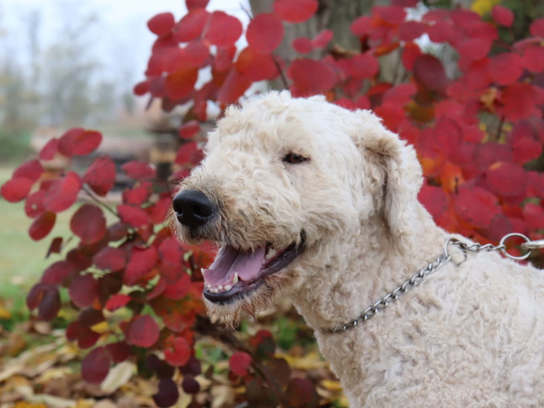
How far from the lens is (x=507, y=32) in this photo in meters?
4.36

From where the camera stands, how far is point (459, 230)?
2527mm

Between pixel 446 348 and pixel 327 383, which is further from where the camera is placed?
pixel 327 383

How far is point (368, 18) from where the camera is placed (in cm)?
293

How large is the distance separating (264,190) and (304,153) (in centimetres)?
19

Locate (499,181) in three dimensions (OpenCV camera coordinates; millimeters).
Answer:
(929, -94, 2387)

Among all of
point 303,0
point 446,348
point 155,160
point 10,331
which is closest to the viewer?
point 446,348

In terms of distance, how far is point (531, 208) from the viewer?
263cm

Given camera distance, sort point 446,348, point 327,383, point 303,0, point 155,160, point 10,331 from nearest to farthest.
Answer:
1. point 446,348
2. point 303,0
3. point 327,383
4. point 10,331
5. point 155,160

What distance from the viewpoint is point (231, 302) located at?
175 cm

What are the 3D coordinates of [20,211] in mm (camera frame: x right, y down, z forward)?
(-3397, 103, 7613)

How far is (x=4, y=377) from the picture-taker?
3.65 m

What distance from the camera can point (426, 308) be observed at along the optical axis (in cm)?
186

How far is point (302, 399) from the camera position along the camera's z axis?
9.11ft

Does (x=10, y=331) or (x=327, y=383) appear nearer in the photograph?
(x=327, y=383)

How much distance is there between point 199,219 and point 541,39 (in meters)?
2.04

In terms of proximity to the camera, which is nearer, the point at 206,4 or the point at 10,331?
the point at 206,4

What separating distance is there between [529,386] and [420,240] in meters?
0.54

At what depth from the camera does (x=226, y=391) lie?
3487 mm

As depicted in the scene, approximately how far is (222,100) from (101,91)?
7.60 m

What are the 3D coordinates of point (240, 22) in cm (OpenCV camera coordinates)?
(-13, -75, 235)

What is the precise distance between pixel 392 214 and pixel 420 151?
0.71 m

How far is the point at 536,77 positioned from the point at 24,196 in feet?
8.46
